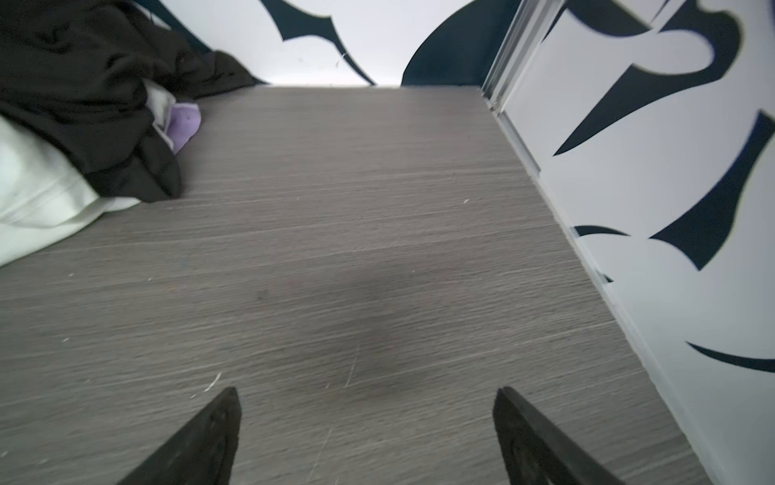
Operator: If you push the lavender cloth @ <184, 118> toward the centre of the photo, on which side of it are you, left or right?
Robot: left
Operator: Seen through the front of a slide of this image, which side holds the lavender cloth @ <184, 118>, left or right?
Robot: left
